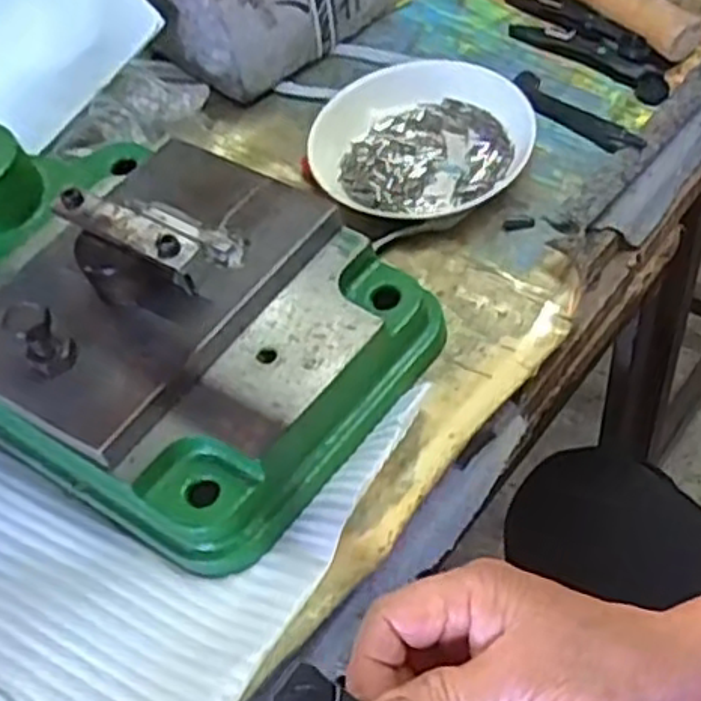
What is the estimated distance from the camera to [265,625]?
0.316 metres

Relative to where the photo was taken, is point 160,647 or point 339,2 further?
point 339,2

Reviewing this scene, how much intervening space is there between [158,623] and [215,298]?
0.134 meters

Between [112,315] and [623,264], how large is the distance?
0.803 feet

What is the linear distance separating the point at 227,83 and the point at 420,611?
1.142ft

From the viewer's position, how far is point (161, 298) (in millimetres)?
377

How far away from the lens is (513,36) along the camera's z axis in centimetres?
53.1

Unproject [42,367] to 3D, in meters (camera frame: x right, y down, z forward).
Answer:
(-0.115, 0.011, 0.362)

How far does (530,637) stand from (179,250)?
20.3cm

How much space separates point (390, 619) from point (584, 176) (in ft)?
0.893

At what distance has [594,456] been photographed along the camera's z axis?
1.684 feet

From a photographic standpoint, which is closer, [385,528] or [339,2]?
[385,528]

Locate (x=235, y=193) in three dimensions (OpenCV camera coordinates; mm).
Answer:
(-46, -67, 410)

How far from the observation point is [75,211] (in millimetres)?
382

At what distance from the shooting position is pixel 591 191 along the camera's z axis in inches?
16.99

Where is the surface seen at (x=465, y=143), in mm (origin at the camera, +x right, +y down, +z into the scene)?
(68, -110, 477)

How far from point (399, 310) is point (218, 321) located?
0.252 feet

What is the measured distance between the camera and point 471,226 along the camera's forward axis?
0.439 metres

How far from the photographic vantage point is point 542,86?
0.502m

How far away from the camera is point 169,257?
1.170 ft
